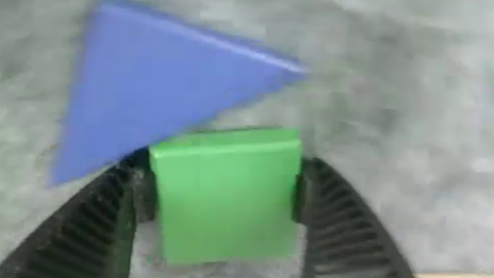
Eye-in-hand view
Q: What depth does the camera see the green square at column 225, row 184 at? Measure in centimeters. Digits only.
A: 11.3
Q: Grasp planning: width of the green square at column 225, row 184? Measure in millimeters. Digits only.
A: 33
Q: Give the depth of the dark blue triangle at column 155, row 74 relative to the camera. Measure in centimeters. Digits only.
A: 10.1
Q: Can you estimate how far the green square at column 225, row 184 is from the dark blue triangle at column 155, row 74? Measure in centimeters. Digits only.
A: 3.3
